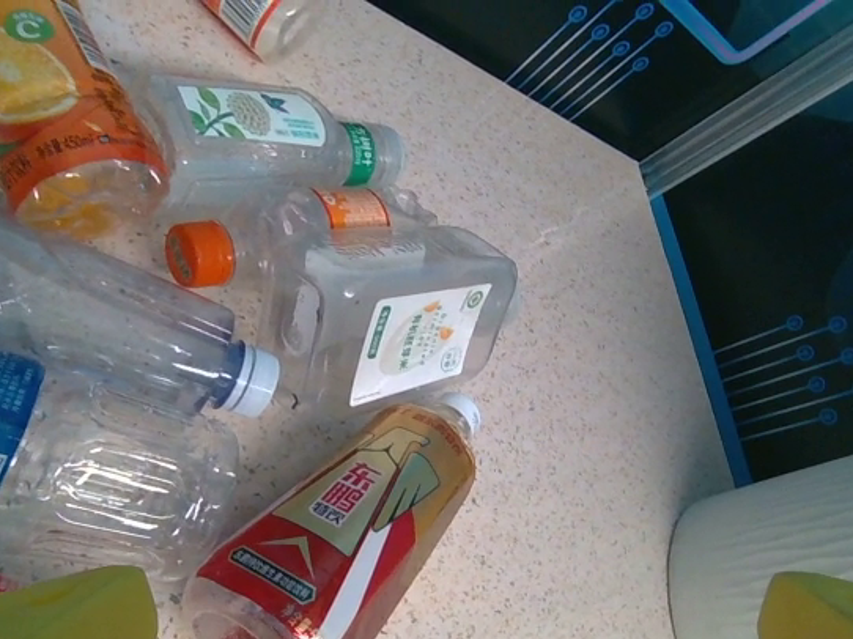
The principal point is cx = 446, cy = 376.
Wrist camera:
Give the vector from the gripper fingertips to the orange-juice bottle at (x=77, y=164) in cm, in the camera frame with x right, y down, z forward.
-14.3, -11.6, 14.0

